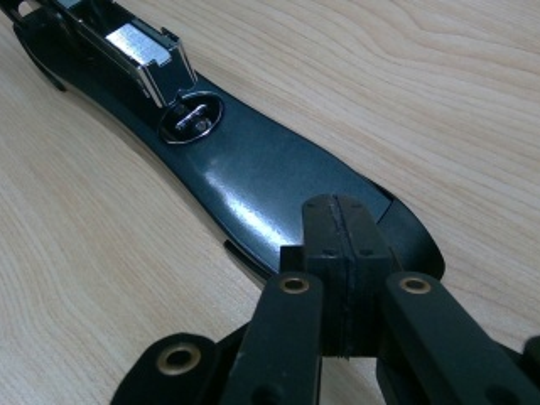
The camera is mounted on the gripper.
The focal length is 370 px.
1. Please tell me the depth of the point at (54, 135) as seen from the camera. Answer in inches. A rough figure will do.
The depth is 7 inches.
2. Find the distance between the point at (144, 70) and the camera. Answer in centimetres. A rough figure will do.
It's about 13 centimetres away.
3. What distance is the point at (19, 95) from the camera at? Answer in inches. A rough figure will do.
8 inches or so.
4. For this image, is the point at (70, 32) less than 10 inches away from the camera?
Yes.
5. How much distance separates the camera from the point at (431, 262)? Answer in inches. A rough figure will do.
Roughly 4 inches from the viewpoint.
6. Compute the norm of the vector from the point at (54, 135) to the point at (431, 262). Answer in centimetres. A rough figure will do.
About 18 centimetres, straight-line.
